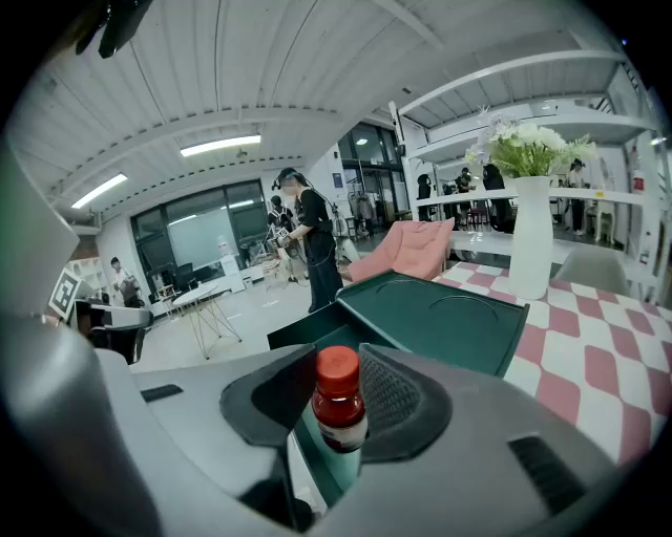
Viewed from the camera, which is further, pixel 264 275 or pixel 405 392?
pixel 264 275

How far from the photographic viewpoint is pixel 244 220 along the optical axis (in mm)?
3671

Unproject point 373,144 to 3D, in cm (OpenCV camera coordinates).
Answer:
(138.4, -479.5, 517.3)

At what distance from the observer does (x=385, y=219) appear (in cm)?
550.9

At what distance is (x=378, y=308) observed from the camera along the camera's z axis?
0.703 feet

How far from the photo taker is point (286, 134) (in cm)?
249.2

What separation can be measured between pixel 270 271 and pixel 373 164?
5056mm

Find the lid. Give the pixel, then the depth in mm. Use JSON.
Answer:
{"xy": [446, 314], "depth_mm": 162}

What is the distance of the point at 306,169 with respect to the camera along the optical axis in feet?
12.843

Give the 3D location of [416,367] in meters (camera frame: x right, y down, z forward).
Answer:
(0.040, 0.051, 0.068)

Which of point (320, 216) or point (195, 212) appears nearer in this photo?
point (320, 216)

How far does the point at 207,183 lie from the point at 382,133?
656.6 centimetres

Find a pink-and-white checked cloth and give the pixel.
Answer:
(603, 367)

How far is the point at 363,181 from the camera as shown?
504.0cm

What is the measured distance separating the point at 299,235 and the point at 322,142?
283.2 centimetres

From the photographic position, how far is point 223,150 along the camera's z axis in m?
2.294

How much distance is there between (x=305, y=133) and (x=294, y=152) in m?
0.853

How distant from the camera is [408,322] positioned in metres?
0.171

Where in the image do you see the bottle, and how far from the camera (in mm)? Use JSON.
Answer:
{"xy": [339, 404], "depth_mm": 94}

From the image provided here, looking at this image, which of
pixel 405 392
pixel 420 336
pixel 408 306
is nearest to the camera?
pixel 405 392
